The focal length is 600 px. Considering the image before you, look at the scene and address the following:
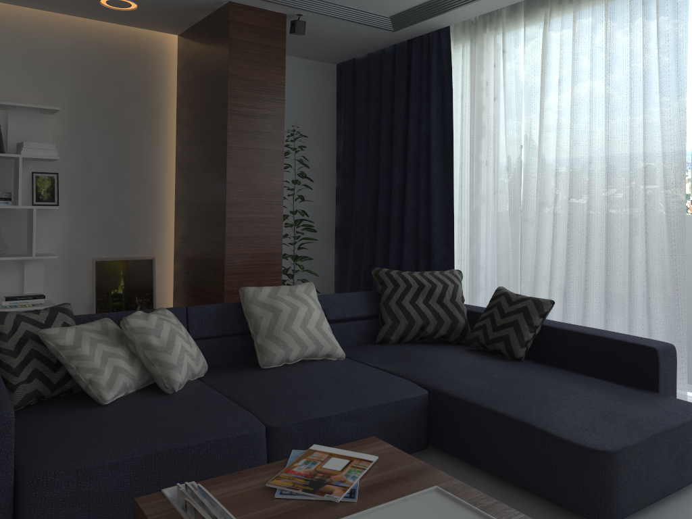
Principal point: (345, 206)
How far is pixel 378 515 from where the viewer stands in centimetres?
149

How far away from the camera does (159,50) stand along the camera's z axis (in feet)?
16.5

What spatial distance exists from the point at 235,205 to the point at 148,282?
1337mm

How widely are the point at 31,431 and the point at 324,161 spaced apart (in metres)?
4.05

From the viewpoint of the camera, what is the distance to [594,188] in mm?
3728

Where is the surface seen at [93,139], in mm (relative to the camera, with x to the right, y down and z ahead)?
(-2007, -530, 4746)

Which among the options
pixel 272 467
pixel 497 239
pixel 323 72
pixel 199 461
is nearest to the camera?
pixel 272 467

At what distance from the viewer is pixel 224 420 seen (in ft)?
7.41

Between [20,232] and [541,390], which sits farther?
[20,232]

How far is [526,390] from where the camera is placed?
2634 mm

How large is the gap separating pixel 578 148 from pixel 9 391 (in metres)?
3.34

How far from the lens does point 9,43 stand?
4402mm

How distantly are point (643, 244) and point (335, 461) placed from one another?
2516mm

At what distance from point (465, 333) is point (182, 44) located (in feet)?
10.6

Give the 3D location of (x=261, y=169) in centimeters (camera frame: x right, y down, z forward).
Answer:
(-61, -27, 430)

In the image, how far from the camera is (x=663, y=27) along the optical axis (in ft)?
11.1

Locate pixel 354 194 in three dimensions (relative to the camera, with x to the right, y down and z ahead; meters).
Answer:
(0.08, -0.11, 5.73)

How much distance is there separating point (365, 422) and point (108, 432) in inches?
39.4

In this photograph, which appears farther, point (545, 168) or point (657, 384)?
point (545, 168)

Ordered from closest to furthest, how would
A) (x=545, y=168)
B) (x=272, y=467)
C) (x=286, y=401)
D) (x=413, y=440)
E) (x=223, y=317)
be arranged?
(x=272, y=467)
(x=286, y=401)
(x=413, y=440)
(x=223, y=317)
(x=545, y=168)

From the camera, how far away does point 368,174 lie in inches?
215

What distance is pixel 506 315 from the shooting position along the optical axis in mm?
3297

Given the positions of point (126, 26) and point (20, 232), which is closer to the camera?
point (20, 232)
